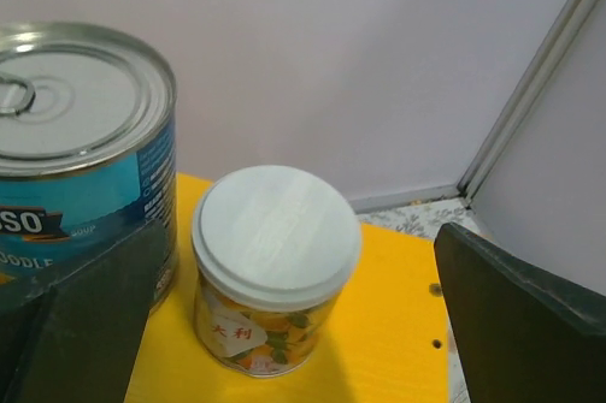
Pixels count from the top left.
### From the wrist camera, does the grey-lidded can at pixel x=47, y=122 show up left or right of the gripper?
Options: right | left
left

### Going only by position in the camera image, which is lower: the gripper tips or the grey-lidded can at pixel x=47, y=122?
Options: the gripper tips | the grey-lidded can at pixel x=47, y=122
the gripper tips

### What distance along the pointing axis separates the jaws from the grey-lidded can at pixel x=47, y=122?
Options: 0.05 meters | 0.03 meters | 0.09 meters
0.03 meters

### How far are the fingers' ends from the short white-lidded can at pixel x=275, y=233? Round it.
0.03 meters

